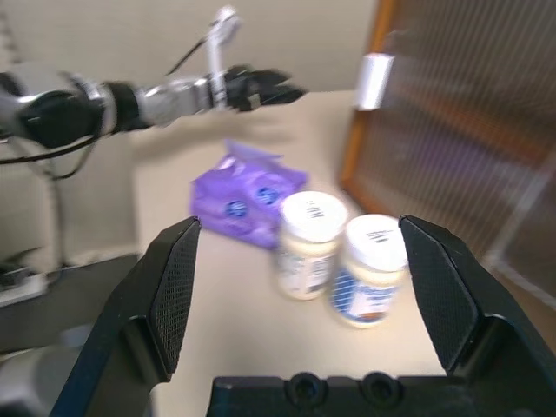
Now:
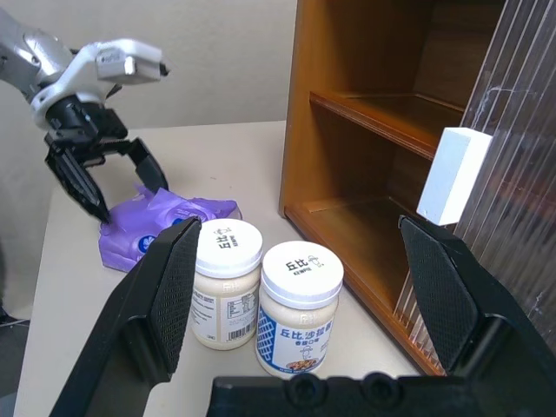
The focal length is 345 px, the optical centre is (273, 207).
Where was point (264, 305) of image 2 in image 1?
[345, 266]
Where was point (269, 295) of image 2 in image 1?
[351, 258]
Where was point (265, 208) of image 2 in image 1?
[324, 179]
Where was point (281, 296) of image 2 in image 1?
[361, 260]
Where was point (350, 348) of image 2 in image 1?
[406, 306]
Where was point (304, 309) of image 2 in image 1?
[380, 271]
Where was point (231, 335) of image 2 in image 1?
[312, 288]
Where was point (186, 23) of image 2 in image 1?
out of view
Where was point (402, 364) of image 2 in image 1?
hidden
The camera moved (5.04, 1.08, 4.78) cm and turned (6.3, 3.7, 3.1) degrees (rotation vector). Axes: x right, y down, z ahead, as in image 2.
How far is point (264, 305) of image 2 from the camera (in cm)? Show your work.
Same point in image 1: (345, 266)
Lens distortion: small
Without the rotation = (345, 266) rotated by (-6.3, -3.7, -3.1) degrees = (328, 302)
Parallax in x = 328 - 264 = 64 px
Pixels from centre = 328 - 273 = 55 px
Depth = (focal length · move right - pixels from centre · move ahead) / parallax = (345 · 5.04 - 55 · 4.78) / 64 = (1738.8 - 262.9) / 64 = 1475.9 / 64 = 23.1 cm
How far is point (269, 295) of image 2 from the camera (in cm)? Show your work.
Same point in image 1: (351, 258)
Lens distortion: small
Without the rotation = (351, 258) rotated by (-6.3, -3.7, -3.1) degrees = (333, 293)
Parallax in x = 333 - 269 = 64 px
Pixels from centre = 333 - 273 = 60 px
Depth = (focal length · move right - pixels from centre · move ahead) / parallax = (345 · 5.04 - 60 · 4.78) / 64 = (1738.8 - 286.8) / 64 = 1452 / 64 = 22.7 cm
